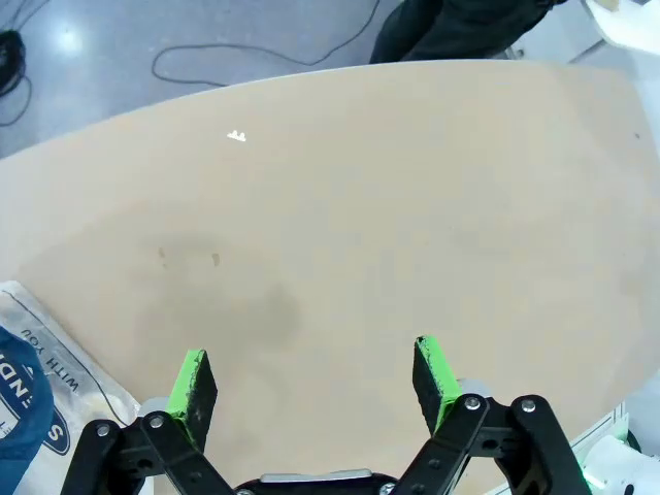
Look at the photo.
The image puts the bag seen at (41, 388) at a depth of twenty-two centimetres.
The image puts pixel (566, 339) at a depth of forty-five centimetres.
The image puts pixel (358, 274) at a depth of forty centimetres.
